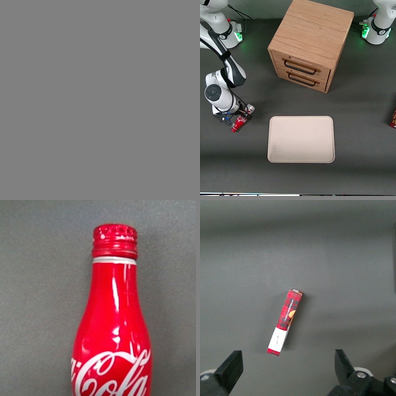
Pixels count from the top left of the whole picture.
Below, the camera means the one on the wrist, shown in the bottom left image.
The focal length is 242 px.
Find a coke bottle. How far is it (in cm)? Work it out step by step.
Pixel: (112, 370)
Endpoints: (72, 352), (151, 352)
Span in pixels = 151 - 72 = 79 px
Actual span: about 4.7 cm
Depth = focal length * actual span / span in pixels = 242 * 4.7 / 79 = 14.4 cm
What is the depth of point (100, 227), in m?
0.137
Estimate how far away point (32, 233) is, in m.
0.171
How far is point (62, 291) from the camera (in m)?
0.176
